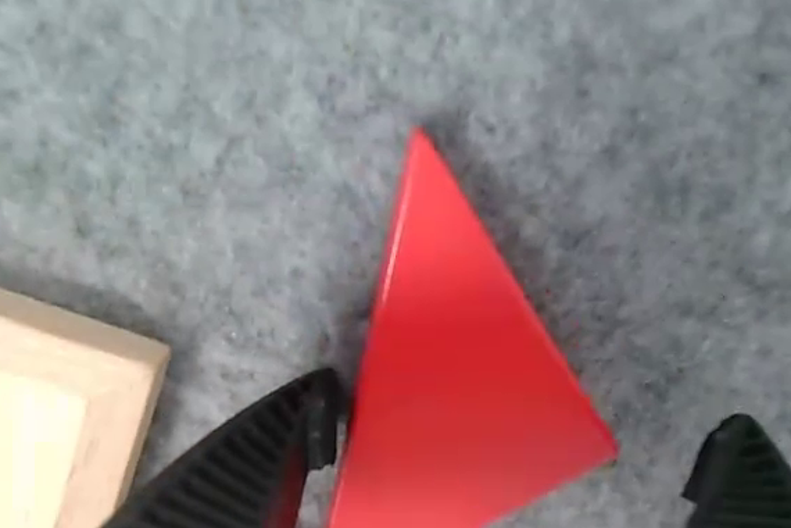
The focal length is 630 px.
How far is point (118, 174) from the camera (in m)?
0.11
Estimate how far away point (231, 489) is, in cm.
9.1
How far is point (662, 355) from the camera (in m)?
0.12
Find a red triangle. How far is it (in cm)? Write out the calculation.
Location: (473, 421)
Edge pixels: (361, 370), (603, 422)
Size in the image = sqrt((603 - 361)^2 + (422 - 370)^2) = 248 px
Physical size: about 4.3 cm
Depth = focal length * physical size / size in the image = 630 * 4.3 / 248 = 10.9 cm
